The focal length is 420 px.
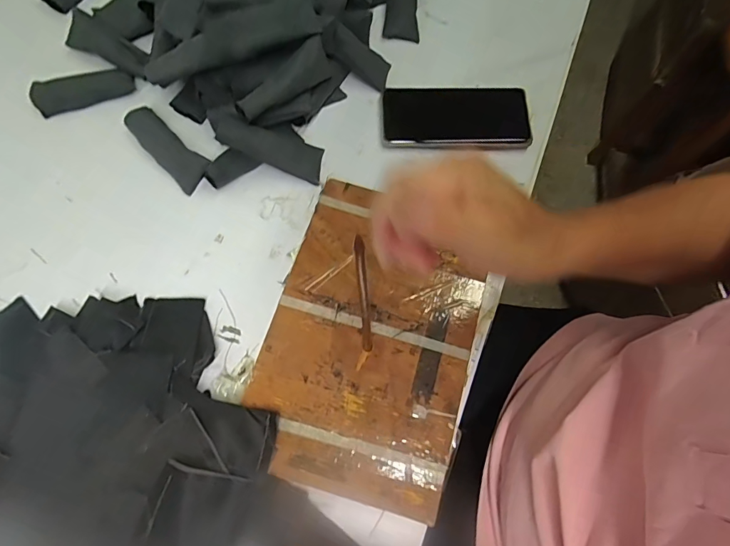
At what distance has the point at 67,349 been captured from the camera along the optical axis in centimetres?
35.2

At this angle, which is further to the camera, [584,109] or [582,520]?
[584,109]

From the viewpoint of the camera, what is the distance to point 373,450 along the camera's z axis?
1.127 feet

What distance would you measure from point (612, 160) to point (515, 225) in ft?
4.307

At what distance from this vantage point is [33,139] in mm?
449

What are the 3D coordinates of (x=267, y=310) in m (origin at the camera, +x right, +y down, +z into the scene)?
(-0.090, 0.035, 0.395)

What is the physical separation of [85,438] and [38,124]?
33.7 cm

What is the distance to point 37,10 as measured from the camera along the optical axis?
20.09 inches

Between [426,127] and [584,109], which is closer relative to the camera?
[426,127]

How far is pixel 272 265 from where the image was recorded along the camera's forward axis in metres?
0.409

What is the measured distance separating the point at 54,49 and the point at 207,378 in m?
0.418

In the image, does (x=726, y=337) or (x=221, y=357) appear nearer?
(x=726, y=337)

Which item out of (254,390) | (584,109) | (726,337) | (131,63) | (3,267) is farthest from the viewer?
(584,109)

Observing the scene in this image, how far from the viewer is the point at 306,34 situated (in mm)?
396

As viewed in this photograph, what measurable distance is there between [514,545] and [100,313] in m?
0.389

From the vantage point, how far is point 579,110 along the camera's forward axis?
134.0 centimetres

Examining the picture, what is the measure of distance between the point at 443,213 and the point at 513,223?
1.36 inches

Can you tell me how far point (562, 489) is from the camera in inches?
10.97

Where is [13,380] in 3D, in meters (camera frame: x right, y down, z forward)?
(-0.283, 0.087, 0.348)

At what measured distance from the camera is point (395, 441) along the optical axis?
346 mm

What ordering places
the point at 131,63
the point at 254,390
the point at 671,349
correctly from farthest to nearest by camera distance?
the point at 131,63 > the point at 254,390 > the point at 671,349

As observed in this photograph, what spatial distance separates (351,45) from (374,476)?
422 mm

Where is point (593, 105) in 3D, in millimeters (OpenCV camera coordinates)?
(732, -539, 1336)
